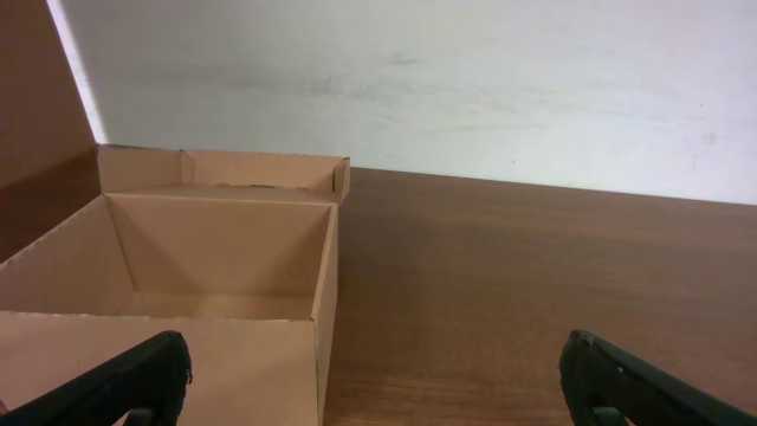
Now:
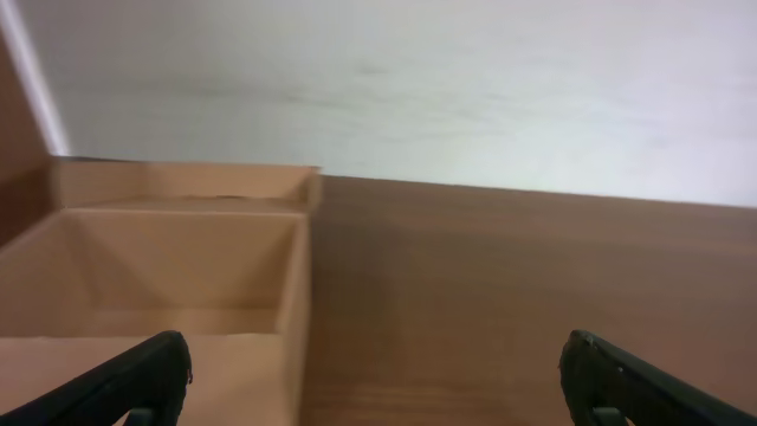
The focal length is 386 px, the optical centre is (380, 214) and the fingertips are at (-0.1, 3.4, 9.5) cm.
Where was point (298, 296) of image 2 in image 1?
[326, 285]
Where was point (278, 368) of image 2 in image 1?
[309, 355]
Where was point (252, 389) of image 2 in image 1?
[283, 375]
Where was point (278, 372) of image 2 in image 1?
[310, 359]
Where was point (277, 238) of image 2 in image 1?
[308, 227]
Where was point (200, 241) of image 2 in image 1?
[233, 229]
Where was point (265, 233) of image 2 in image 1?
[296, 222]
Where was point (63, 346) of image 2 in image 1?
[105, 323]
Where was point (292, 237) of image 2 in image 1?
[324, 226]
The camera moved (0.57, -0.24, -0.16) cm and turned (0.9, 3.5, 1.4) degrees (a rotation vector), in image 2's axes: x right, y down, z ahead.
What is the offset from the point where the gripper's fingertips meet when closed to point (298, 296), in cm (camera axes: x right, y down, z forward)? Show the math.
Match in image 1: (326, 285)
Lens distortion: small
With the camera's turn undone = (326, 285) rotated by (-0.9, -3.5, -1.4) degrees = (303, 294)
Parallax in x = 303 − 298 = 5 px, too small to triangulate
Depth by eye ≈ 27.0 cm
Right of the camera = (x − centre x) × depth / focal length = (298 − 380) × 27.0 / 386 = -5.7 cm
Down from the camera = (y − centre y) × depth / focal length = (296 − 214) × 27.0 / 386 = 5.7 cm
Offset = (right, down, depth) − fingertips = (-5.7, 5.7, 27.0) − (-0.1, 3.4, 9.5) = (-5.6, 2.3, 17.5) cm
Would closing now pinch that exact spot? no
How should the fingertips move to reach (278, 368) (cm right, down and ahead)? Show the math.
Match in image 1: (309, 355)
Lens distortion: small
With the camera's turn undone = (309, 355) rotated by (-0.9, -3.5, -1.4) degrees = (287, 366)
Parallax in x = 287 − 278 = 9 px, too small to triangulate
Depth by eye ≈ 19.8 cm
Right of the camera = (x − centre x) × depth / focal length = (278 − 380) × 19.8 / 386 = -5.2 cm
Down from the camera = (y − centre y) × depth / focal length = (368 − 214) × 19.8 / 386 = 7.9 cm
Offset = (right, down, depth) − fingertips = (-5.2, 7.9, 19.8) − (-0.1, 3.4, 9.5) = (-5.1, 4.5, 10.3) cm
Would closing now pinch that exact spot? no
